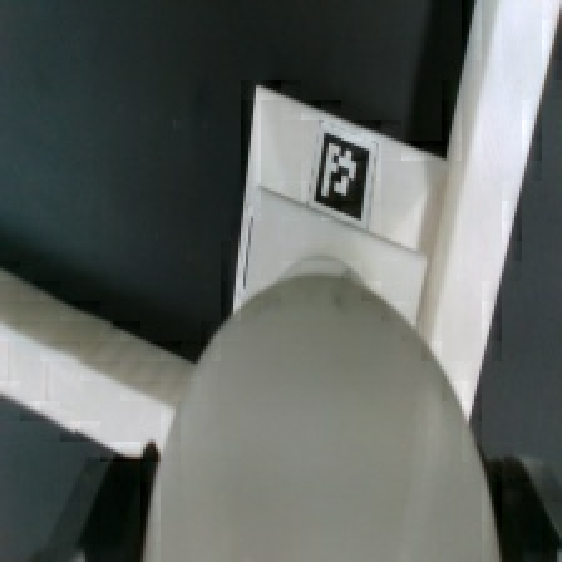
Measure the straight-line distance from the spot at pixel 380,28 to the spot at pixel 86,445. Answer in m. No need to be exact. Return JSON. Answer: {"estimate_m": 0.20}
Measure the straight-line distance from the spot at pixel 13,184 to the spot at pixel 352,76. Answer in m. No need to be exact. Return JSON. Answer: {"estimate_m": 0.18}
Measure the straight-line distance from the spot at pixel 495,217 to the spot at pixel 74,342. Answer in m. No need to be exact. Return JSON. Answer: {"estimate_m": 0.19}
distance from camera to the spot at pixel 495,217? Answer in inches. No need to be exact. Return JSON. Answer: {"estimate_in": 6}
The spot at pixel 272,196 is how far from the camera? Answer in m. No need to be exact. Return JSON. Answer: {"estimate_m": 0.13}
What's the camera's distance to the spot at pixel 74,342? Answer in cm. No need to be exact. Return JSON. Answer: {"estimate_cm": 20}
